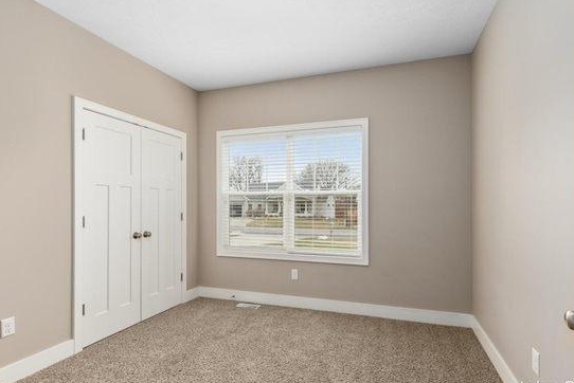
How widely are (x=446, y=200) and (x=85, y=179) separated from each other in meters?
3.37

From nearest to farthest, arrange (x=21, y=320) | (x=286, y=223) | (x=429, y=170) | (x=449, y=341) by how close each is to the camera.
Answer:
(x=21, y=320) < (x=449, y=341) < (x=429, y=170) < (x=286, y=223)

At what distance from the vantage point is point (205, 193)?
4.38 m

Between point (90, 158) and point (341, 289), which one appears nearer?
point (90, 158)

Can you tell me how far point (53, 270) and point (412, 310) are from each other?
329cm

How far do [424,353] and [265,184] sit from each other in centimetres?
249

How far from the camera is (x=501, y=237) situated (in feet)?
7.47

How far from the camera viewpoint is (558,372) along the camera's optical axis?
1.44m

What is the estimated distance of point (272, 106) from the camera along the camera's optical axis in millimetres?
4056

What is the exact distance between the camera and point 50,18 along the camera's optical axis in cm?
266

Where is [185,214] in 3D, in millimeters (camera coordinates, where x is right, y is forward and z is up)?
(-1258, 4144, -290)

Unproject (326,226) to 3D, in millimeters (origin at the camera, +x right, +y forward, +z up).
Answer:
(467, 3819, -418)

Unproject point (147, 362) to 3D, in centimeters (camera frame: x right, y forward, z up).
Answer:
(-107, 252, -132)

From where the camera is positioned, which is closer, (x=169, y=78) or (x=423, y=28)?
(x=423, y=28)

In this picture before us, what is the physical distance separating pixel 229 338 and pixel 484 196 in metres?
2.56

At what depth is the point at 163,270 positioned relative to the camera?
3.77 metres

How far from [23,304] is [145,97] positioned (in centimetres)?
219

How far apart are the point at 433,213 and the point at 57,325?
3500 millimetres

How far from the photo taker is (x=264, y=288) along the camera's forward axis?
402 centimetres

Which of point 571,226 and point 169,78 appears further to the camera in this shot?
point 169,78

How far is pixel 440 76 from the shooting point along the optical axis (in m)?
3.37

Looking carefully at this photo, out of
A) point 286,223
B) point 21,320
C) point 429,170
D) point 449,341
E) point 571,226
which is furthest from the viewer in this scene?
point 286,223

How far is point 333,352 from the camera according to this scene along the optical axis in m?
2.65
